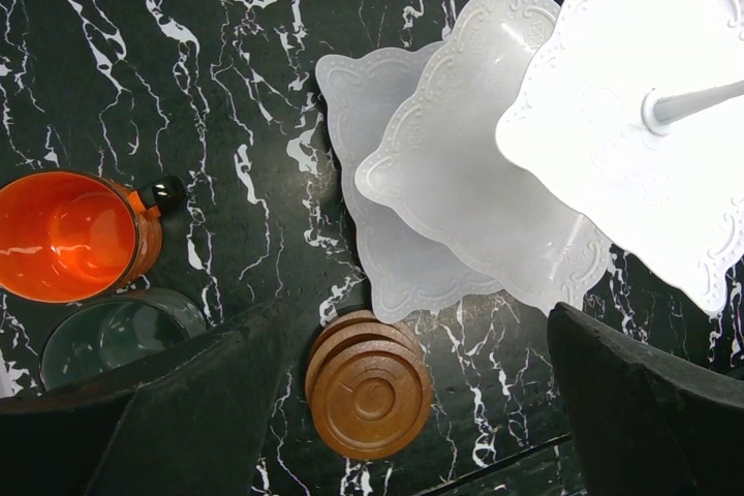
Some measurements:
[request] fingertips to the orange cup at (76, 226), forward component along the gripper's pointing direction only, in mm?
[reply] 155 mm ahead.
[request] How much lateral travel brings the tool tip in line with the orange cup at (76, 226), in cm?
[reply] 27.0 cm to the left, approximately.
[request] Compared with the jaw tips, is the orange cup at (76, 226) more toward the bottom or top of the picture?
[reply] The orange cup at (76, 226) is closer to the top edge than the jaw tips.
